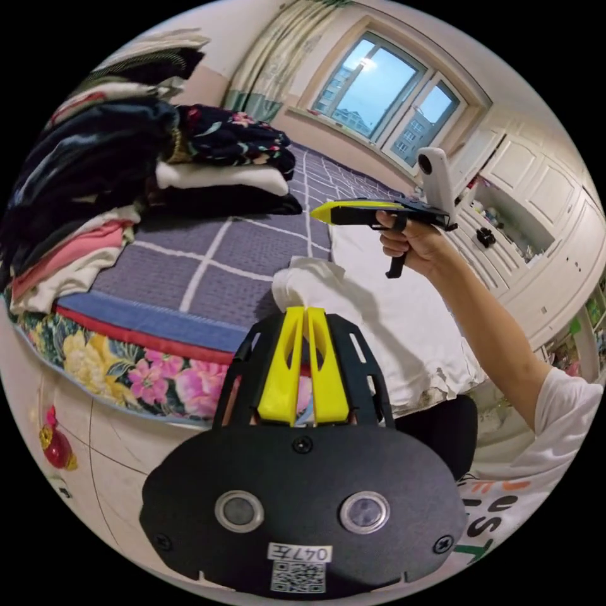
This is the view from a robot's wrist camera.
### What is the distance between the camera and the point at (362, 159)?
1859 millimeters.

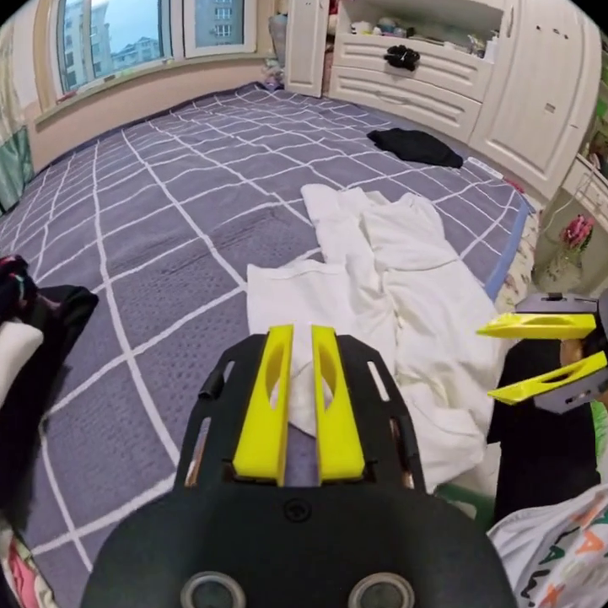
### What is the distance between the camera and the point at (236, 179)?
696 millimeters.

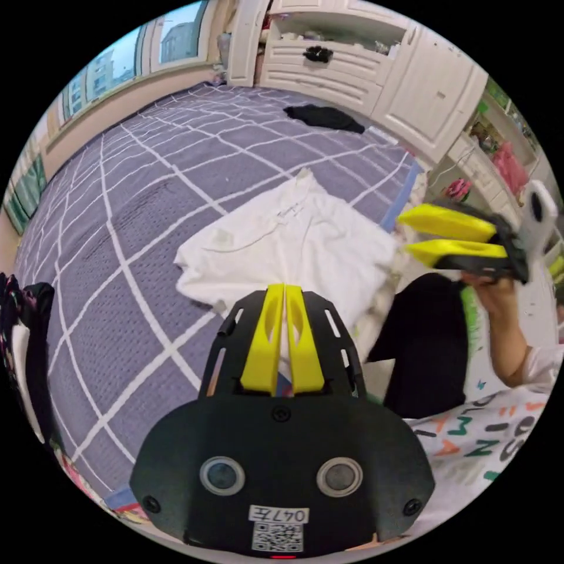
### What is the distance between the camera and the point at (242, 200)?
345 millimeters.

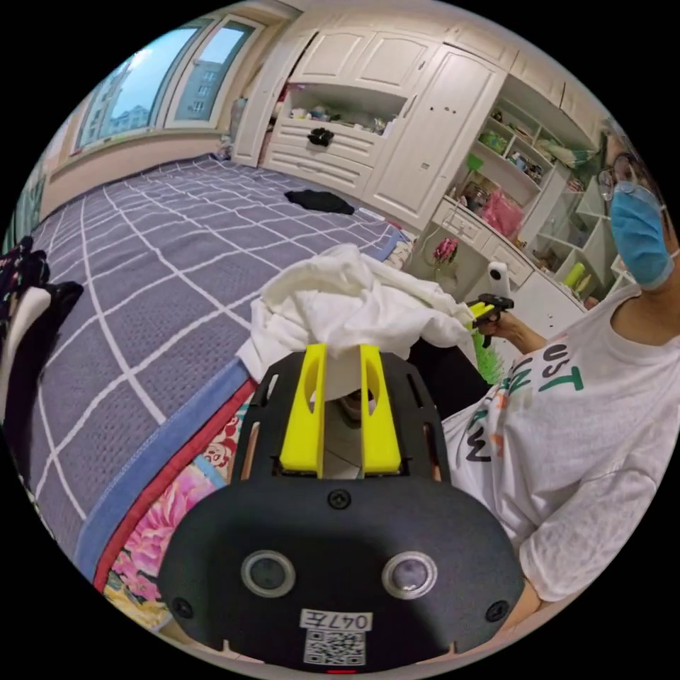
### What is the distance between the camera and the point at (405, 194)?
1334 millimeters.

